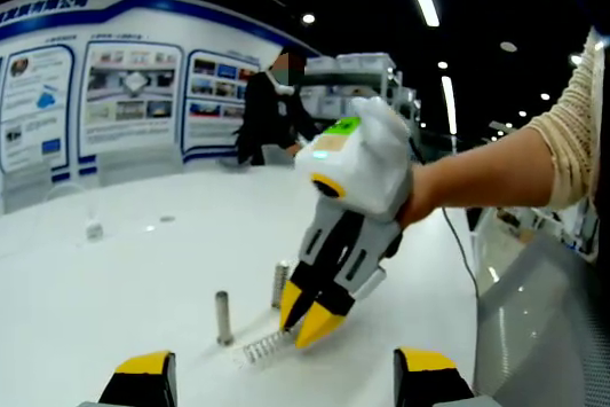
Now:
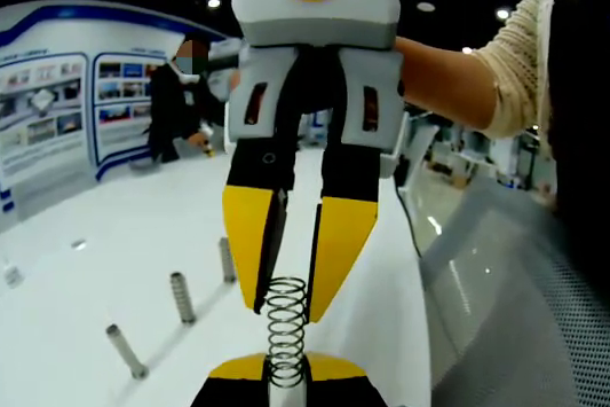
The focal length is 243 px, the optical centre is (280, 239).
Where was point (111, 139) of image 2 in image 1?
[199, 132]
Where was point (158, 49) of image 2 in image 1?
[253, 56]
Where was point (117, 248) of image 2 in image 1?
[209, 232]
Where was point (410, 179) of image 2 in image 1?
[480, 225]
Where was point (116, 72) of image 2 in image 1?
[210, 70]
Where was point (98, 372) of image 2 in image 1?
[182, 332]
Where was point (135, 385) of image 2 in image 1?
[218, 350]
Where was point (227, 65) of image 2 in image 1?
[319, 82]
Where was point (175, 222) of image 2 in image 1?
[266, 222]
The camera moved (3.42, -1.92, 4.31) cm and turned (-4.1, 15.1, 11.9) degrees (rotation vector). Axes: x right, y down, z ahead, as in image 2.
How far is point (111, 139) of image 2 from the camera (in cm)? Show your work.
In image 1: (199, 132)
Lens distortion: too large to triangulate
Depth ≈ 175.4 cm
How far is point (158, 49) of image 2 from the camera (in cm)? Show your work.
In image 1: (253, 56)
Lens distortion: too large to triangulate
Depth ≈ 179.6 cm
